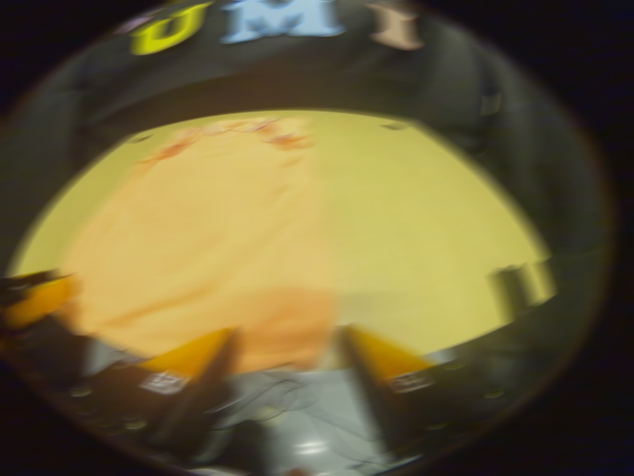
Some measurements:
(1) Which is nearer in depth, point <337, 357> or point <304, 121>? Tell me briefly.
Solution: Point <337, 357>, it seems.
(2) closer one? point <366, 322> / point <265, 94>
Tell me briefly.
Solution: Pretty sure it's point <366, 322>.
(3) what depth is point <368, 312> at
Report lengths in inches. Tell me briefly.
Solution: Its depth is about 6.3 in.
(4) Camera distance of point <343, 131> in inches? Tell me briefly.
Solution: I'd say 17.6 in.
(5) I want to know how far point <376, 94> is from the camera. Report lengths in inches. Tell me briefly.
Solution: That's 21.5 in.
